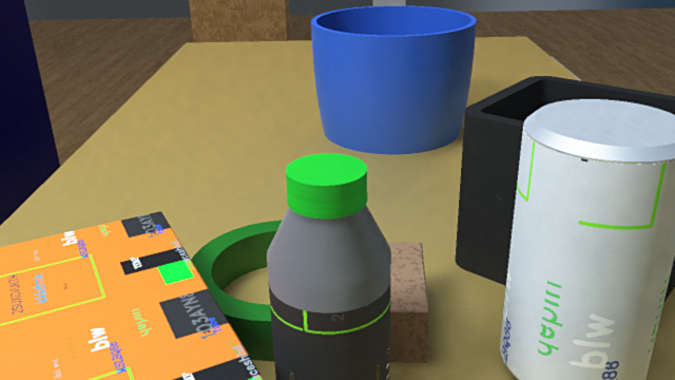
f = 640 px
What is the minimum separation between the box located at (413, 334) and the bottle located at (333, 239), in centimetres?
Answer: 1.4cm
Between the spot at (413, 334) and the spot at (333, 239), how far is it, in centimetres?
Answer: 9.7cm
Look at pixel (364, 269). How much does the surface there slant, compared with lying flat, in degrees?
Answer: 64°
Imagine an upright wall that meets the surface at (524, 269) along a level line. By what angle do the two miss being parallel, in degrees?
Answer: 0°
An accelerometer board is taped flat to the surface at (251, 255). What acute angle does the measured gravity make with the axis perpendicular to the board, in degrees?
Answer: 90°
